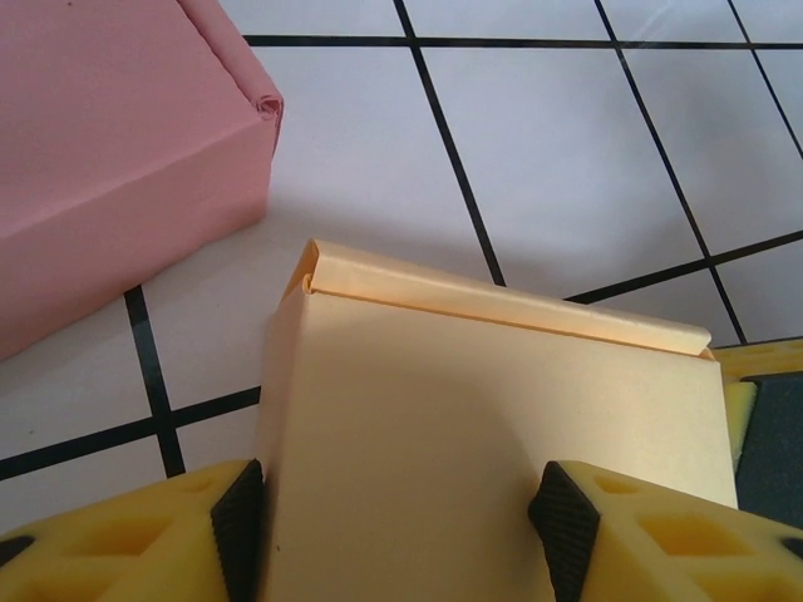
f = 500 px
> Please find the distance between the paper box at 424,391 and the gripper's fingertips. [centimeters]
1.9 cm
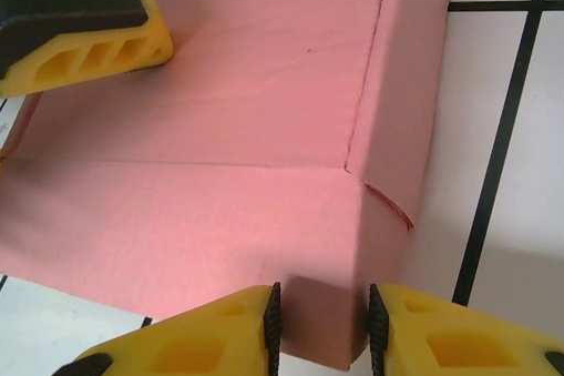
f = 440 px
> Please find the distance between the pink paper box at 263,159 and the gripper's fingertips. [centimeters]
3.7 cm
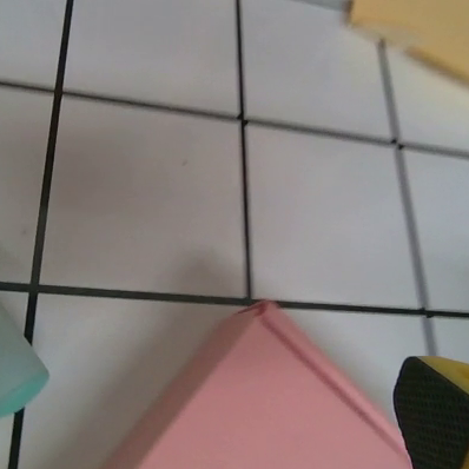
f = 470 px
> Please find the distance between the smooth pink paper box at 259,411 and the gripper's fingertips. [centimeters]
10.1 cm
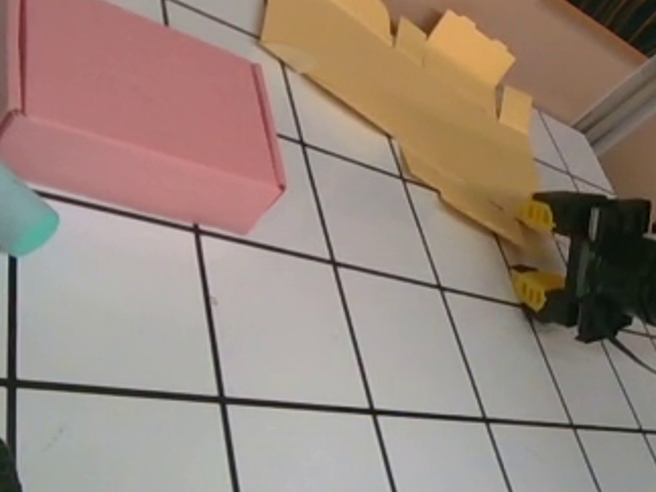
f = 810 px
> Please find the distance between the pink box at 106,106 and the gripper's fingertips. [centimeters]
33.7 cm
